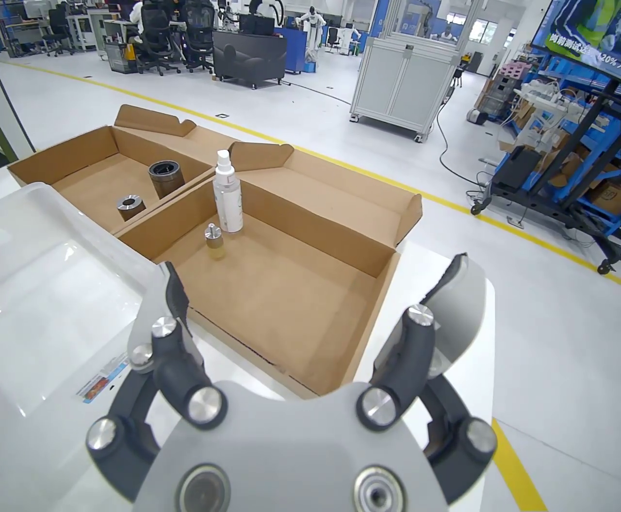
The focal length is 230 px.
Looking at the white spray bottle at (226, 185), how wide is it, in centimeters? 4.0 centimeters
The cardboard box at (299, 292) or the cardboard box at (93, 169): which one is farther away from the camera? the cardboard box at (93, 169)
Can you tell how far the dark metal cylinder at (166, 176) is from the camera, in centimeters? 38.9 centimeters
